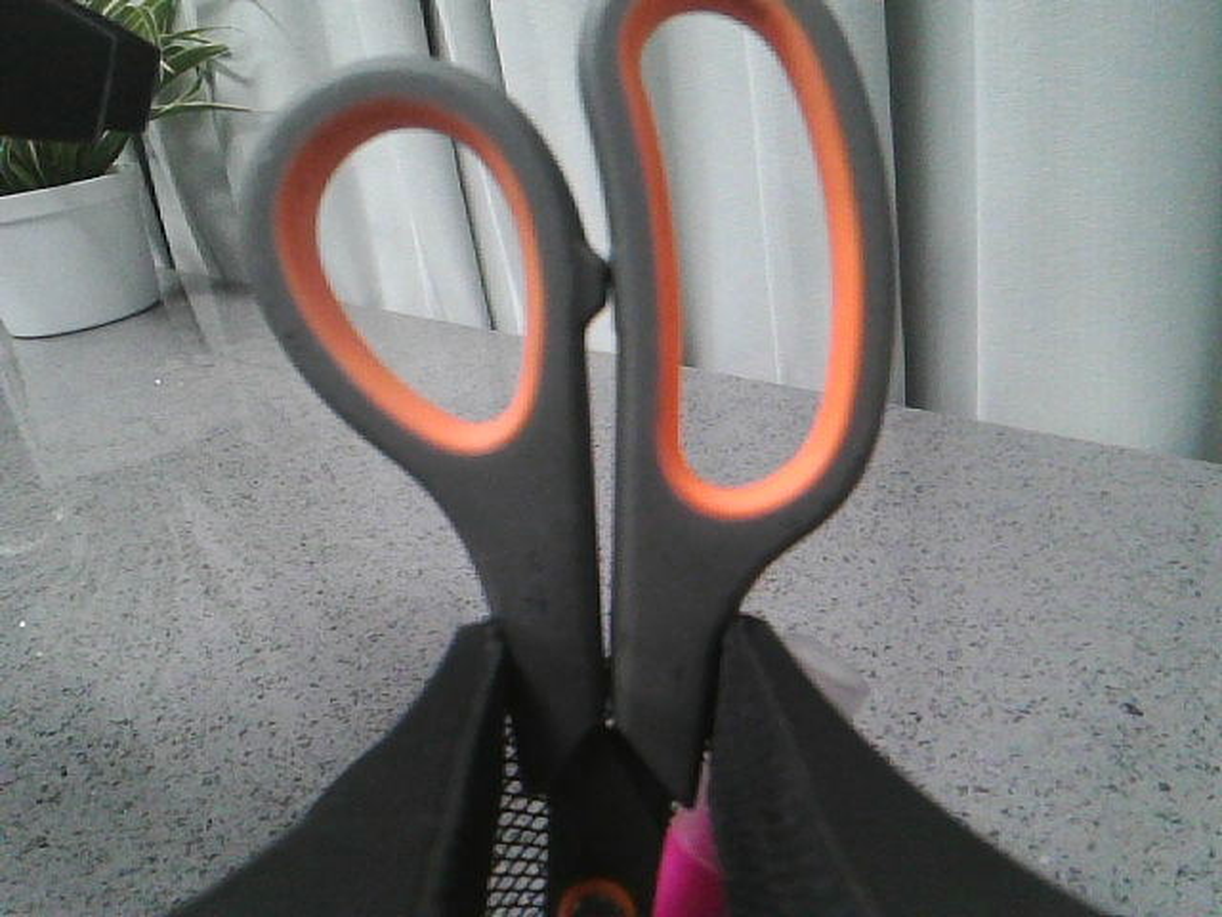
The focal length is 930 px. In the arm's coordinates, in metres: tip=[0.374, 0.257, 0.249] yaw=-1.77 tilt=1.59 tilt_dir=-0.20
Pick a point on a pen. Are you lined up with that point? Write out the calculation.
Pen: pixel (692, 870)
Spot straight below the gripper: (623, 692)
Gap right in the picture ≈ 0.005 m
Gap up in the picture ≈ 0.003 m
Picture right, in the arm's axes = (cos(yaw), sin(yaw)) = (cos(-1.77), sin(-1.77)) = (-0.198, -0.980)
Picture up, in the arm's axes = (-sin(yaw), cos(yaw)) = (0.980, -0.198)
Move = gap right · picture right + gap up · picture up = 0.005 · (-0.198, -0.980) + 0.003 · (0.980, -0.198) = (0.002, -0.005) m
Target = tip + move = (0.374, 0.257) + (0.002, -0.005) = (0.376, 0.252) m
Distance to move = √(0.002² + (-0.005)²) = 0.005 m
Lined up (within 0.02 m)? 0.005 < 0.02, so yes
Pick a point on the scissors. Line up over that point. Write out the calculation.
Scissors: pixel (575, 537)
Spot straight below the gripper: (623, 692)
Gap right in the picture ≈ -0.001 m
Gap up in the picture ≈ -0.010 m (as if seen from straight overhead; perspective puts the point's pixel above the landing spot)
Picture right, in the arm's axes = (cos(yaw), sin(yaw)) = (cos(-1.77), sin(-1.77)) = (-0.198, -0.980)
Picture up, in the arm's axes = (-sin(yaw), cos(yaw)) = (0.980, -0.198)
Move = gap right · picture right + gap up · picture up = -0.001 · (-0.198, -0.980) + (-0.010) · (0.980, -0.198) = (-0.010, 0.003) m
Target = tip + move = (0.374, 0.257) + (-0.010, 0.003) = (0.364, 0.260) m
Distance to move = √((-0.010)² + 0.003²) = 0.010 m
Lined up before the move (within 0.02 m)? 0.010 < 0.02, so yes
